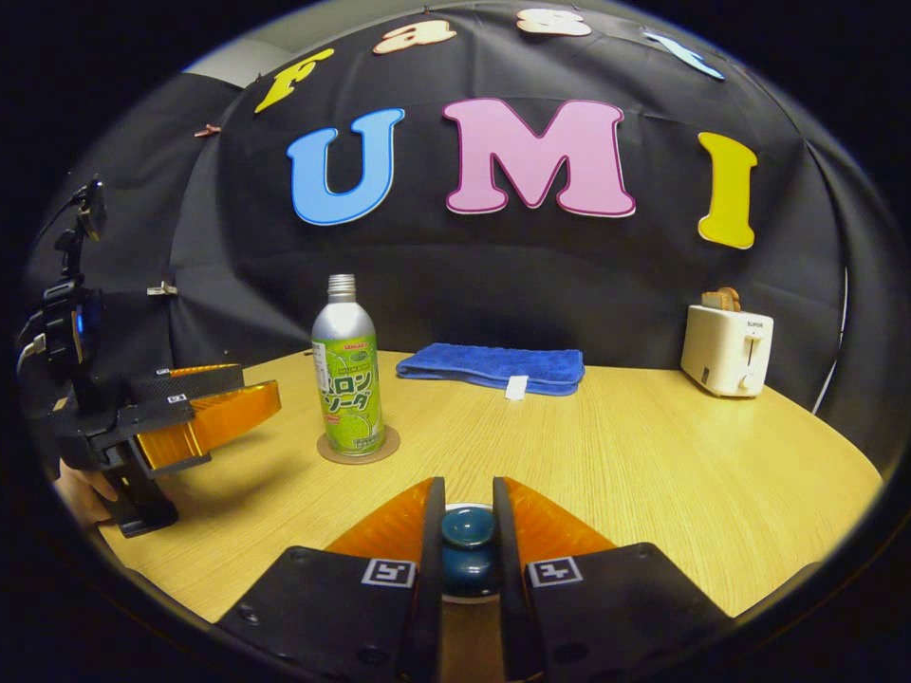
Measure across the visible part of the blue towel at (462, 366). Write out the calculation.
Real size ≈ 37.7 cm
Opposite edges: (398, 363), (582, 373)
Size in the image = √((582 - 398)² + (373 - 363)²) = 184 px
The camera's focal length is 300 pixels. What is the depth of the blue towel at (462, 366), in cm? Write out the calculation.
Distance = focal length · real size / size in the image = 300 · 37.7 / 184 = 61.5 cm
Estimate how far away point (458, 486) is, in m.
0.253
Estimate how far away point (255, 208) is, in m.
0.611
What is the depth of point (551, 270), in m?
0.603
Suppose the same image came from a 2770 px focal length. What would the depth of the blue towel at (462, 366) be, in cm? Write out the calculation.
Distance = focal length · real size / size in the image = 2770 · 37.7 / 184 = 567.5 cm
